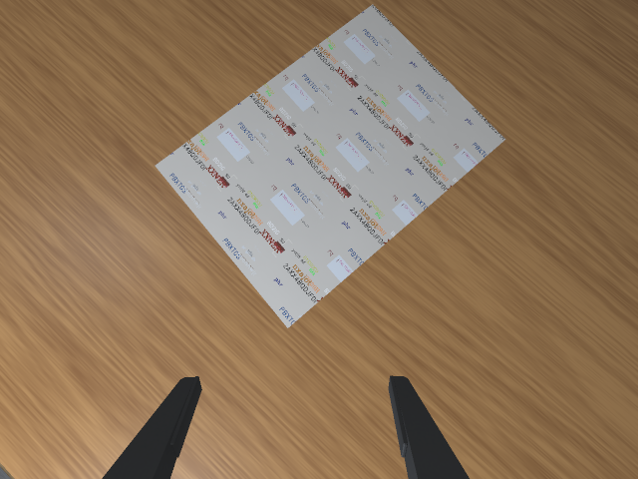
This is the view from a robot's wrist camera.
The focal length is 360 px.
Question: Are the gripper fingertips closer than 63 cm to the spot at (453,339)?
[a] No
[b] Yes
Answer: [b]

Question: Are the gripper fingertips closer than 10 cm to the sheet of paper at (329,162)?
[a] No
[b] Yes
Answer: [a]

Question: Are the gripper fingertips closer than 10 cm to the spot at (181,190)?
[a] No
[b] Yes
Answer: [a]

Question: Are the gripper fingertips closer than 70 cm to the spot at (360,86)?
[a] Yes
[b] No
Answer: [a]

